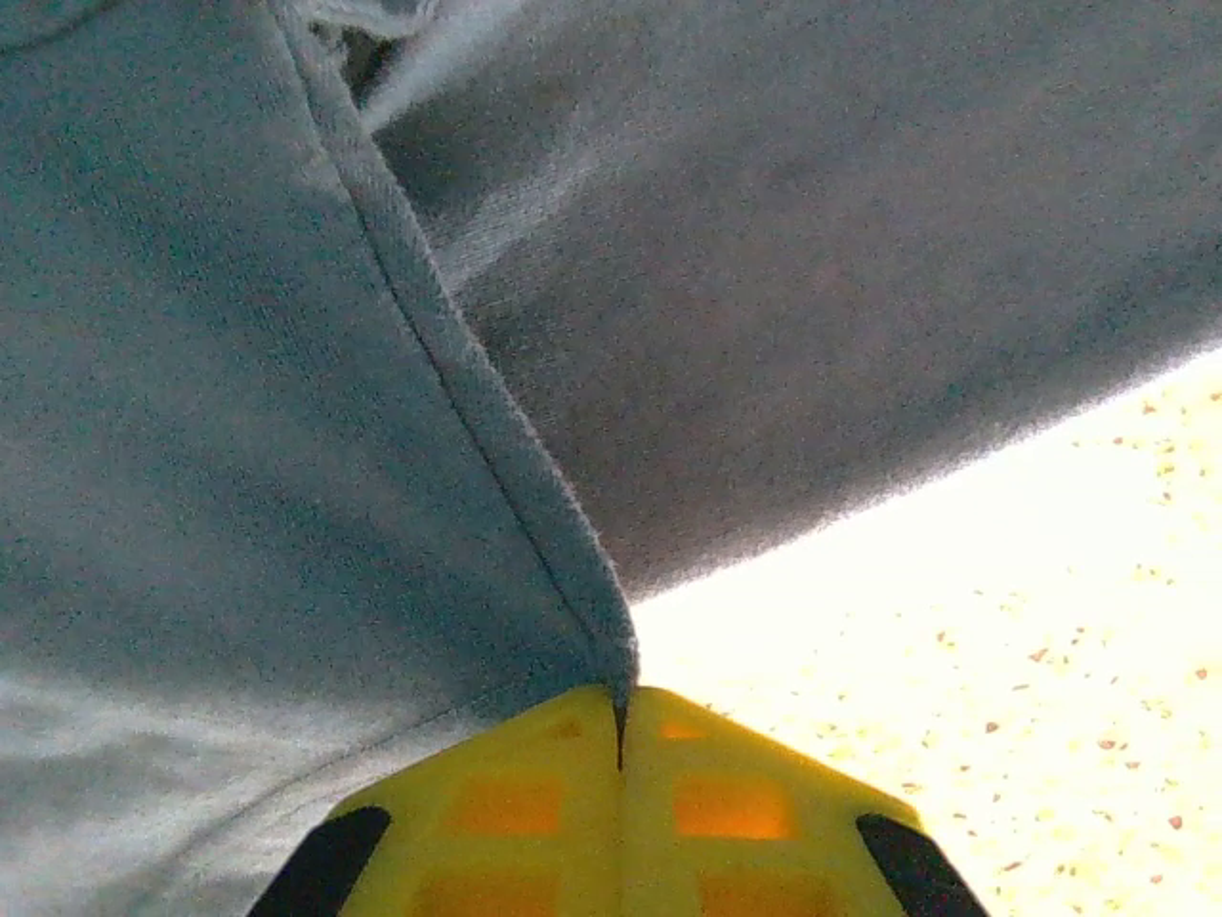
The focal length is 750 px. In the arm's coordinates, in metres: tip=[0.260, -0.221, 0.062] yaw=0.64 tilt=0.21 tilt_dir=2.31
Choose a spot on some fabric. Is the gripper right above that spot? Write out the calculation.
Fabric: pixel (298, 554)
Spot straight below the gripper: (628, 569)
Gap right in the image ~ -0.050 m
Gap up in the image ~ 0.013 m
Image right, in the arm's axes = (cos(yaw), sin(yaw)) = (cos(0.64), sin(0.64)) = (0.802, 0.597)
Image up, in the arm's axes = (-sin(yaw), cos(yaw)) = (-0.597, 0.802)
Move = gap right * image right + gap up * image up = -0.050 * (0.802, 0.597) + 0.013 * (-0.597, 0.802) = (-0.048, -0.019) m
Goal = tip + move = (0.260, -0.221) + (-0.048, -0.019) = (0.212, -0.240) m
Length of the move = sqrt((-0.048)**2 + (-0.019)**2) = 0.052 m
Lined up (within 0.02 m)? 0.052 >= 0.02, so no
